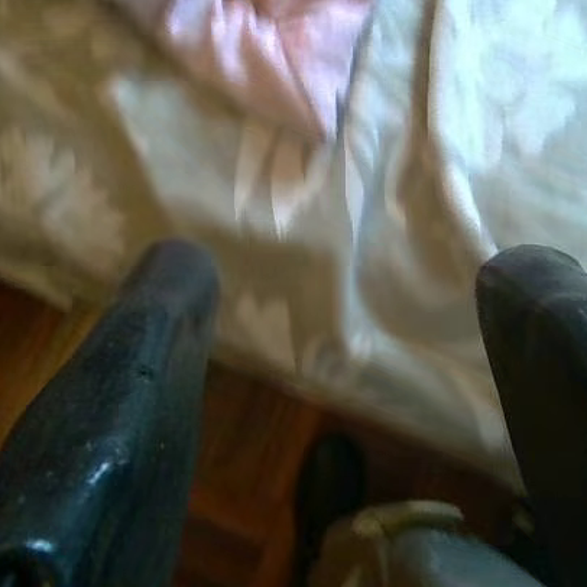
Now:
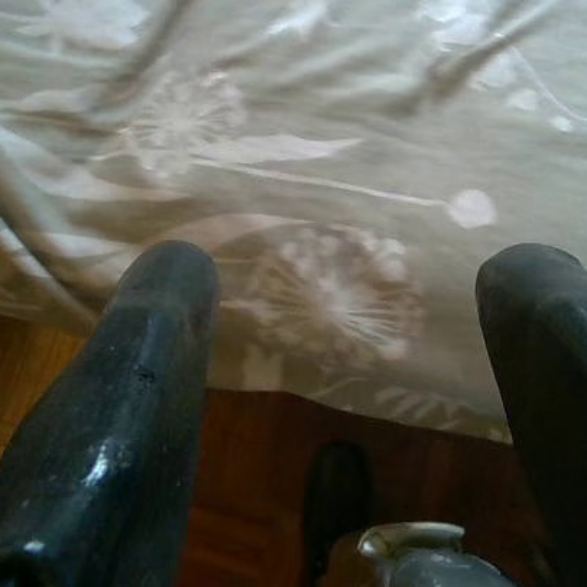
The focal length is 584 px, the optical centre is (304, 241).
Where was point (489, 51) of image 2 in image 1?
out of view
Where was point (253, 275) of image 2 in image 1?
out of view
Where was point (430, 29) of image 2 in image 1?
out of view
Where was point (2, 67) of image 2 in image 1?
[568, 233]
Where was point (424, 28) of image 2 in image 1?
out of view
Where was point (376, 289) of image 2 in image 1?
out of view
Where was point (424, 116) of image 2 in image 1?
out of view
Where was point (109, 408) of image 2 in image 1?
on the gripper
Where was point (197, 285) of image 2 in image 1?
on the gripper
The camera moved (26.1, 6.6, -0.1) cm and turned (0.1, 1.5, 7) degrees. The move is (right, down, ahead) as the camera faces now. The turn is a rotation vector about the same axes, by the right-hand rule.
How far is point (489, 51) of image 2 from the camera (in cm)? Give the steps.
Match in image 1: out of view, so can't triangulate
Depth by eye ≈ 30.3 cm
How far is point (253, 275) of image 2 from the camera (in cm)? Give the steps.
Match in image 1: out of view, so can't triangulate
Depth by eye ≈ 27.9 cm
